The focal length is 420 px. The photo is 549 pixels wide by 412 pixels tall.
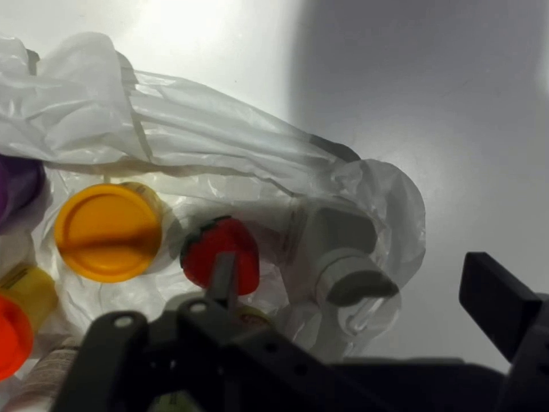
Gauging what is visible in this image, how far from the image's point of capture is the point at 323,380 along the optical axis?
0.263 feet

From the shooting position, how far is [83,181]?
0.815ft

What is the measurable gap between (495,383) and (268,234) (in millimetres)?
186

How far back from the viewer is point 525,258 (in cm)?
29.8

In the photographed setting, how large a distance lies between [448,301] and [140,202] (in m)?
0.223

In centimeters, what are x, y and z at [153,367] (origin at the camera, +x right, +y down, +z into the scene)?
(-3.2, 4.3, 11.1)

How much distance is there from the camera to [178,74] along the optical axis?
0.808ft

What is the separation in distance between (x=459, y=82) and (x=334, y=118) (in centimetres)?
8.2

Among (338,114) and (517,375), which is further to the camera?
(338,114)

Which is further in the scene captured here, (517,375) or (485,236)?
(485,236)

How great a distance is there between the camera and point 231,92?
9.91 inches

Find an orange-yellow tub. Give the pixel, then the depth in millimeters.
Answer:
(108, 231), 212 millimeters

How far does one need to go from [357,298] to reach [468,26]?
193mm

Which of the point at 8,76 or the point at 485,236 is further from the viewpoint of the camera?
the point at 485,236

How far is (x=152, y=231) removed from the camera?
21.3cm

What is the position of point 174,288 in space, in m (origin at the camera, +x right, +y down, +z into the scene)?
(-0.066, 0.054, 0.274)

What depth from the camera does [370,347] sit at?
0.994 feet

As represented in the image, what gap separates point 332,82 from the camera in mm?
256
